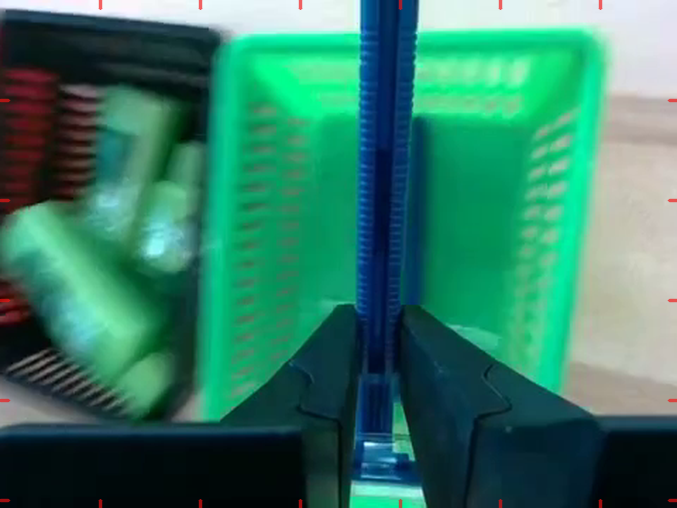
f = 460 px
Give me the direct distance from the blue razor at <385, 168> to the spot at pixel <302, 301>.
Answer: roughly 0.131 m
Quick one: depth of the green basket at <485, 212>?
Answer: I'd say 0.180 m.
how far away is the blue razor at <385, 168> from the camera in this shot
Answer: It's about 0.084 m away.
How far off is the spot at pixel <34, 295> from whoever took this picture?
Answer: Its depth is about 0.189 m.
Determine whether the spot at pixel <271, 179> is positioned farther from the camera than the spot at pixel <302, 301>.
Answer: no
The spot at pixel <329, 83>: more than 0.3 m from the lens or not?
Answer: no
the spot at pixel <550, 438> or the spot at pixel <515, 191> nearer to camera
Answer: The spot at pixel <550, 438>.
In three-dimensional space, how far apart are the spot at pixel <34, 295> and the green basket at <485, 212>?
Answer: Straight line: 0.187 m.
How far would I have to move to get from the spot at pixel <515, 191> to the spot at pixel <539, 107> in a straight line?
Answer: My estimate is 0.032 m.
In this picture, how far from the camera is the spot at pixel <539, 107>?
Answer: 0.158 m.
